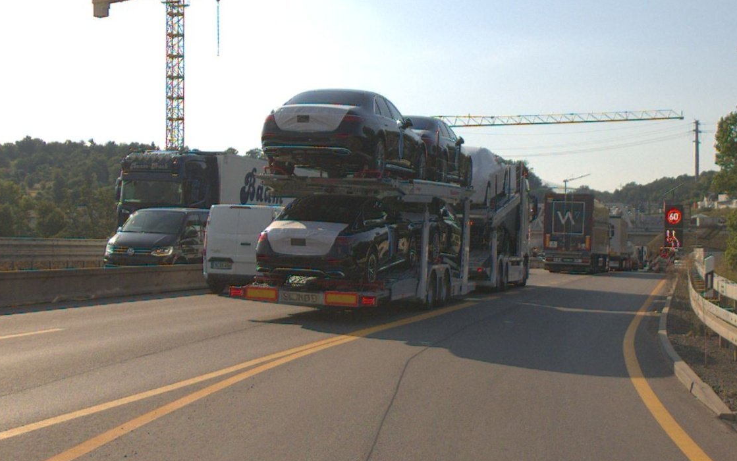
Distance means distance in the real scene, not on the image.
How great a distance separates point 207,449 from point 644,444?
3.18 meters

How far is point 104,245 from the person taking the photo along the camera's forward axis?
38.6 m

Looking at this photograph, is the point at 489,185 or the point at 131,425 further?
the point at 489,185

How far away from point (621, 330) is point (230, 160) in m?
21.8

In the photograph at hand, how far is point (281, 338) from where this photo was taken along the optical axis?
1452 cm

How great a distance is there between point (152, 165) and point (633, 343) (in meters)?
22.5

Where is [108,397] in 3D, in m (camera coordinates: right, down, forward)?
(-2.30, 1.41, 9.39)

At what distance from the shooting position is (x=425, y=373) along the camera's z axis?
11.2 m

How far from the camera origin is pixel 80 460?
678 cm

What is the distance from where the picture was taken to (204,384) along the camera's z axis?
1004 cm

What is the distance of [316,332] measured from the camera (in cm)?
1562

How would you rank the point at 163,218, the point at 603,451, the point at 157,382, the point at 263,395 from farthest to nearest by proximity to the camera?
1. the point at 163,218
2. the point at 157,382
3. the point at 263,395
4. the point at 603,451

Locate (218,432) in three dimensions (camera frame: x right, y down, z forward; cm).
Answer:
(-111, 143, 791)

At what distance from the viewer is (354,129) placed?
1673 cm

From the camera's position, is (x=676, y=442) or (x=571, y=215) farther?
(x=571, y=215)

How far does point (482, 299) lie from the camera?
24.9m

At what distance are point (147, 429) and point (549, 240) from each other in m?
49.7

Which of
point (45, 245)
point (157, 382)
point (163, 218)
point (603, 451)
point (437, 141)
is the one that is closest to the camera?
point (603, 451)

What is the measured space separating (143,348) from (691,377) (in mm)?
6333

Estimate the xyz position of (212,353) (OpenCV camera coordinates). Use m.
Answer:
(-1.83, 1.38, 12.45)

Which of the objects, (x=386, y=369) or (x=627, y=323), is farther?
(x=627, y=323)

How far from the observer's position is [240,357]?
478 inches

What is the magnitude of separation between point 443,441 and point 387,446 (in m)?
0.44
